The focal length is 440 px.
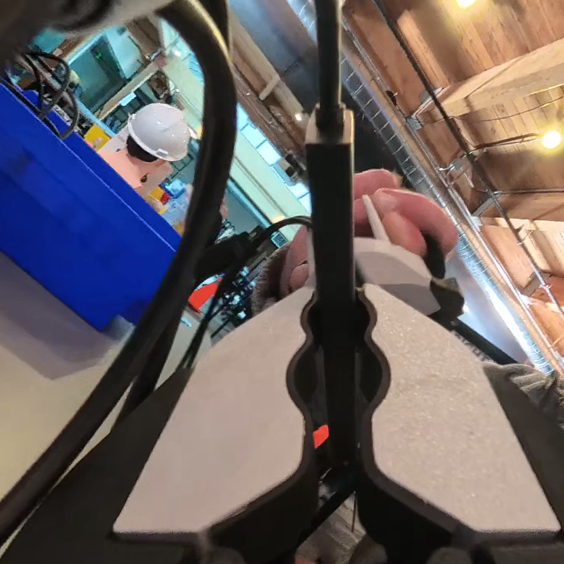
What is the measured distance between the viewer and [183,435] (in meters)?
0.078

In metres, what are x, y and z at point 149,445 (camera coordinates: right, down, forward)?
(-0.022, 0.029, 0.077)

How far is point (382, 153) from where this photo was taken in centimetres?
447.3

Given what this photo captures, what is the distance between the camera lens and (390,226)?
0.218m

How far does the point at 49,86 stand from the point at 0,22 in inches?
26.18

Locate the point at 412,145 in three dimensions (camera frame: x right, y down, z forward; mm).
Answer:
(1242, -1244, 4049)

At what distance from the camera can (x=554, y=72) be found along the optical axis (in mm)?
2628

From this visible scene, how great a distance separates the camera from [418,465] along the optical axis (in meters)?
0.067

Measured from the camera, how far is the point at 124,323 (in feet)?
1.630

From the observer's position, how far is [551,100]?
3.231m

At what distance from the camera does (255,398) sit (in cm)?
8.5

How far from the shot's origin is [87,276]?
16.13 inches

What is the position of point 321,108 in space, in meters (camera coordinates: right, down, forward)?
(0.010, -0.037, 0.098)
